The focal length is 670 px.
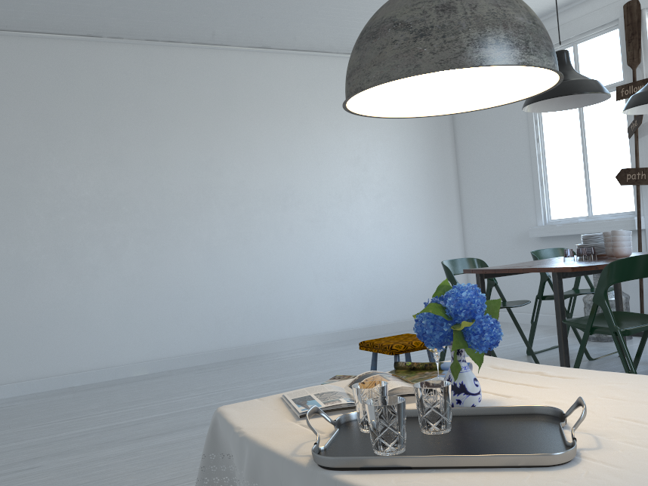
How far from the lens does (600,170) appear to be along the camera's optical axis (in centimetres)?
743

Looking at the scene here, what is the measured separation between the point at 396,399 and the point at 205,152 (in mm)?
6530

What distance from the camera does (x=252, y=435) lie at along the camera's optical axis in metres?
1.82

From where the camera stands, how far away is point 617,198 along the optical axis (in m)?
7.26

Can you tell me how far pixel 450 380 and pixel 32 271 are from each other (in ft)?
19.7

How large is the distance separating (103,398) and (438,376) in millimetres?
4705

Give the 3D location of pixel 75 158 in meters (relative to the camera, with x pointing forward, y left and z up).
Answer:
(7.08, 2.61, 0.89)

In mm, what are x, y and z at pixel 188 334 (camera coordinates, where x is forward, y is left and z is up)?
(7551, 1526, -1034)

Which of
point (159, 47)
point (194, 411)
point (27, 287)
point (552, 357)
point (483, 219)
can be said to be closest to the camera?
point (194, 411)

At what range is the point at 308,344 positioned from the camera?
27.0 feet

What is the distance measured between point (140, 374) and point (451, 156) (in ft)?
16.7

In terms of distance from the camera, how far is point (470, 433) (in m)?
1.61

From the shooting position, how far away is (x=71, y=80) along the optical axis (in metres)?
7.10

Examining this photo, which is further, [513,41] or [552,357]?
[552,357]

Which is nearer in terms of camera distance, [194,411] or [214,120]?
[194,411]

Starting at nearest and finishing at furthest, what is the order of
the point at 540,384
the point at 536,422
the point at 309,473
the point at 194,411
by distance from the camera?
the point at 309,473, the point at 536,422, the point at 540,384, the point at 194,411

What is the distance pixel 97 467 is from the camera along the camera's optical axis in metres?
4.04

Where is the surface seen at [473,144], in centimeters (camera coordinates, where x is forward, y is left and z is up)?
(914, -204, 135)

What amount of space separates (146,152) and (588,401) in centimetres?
638

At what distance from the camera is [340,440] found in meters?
1.65

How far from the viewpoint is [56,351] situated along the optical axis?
6897 millimetres

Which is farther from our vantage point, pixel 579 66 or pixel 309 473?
pixel 579 66

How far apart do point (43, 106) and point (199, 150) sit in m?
1.69
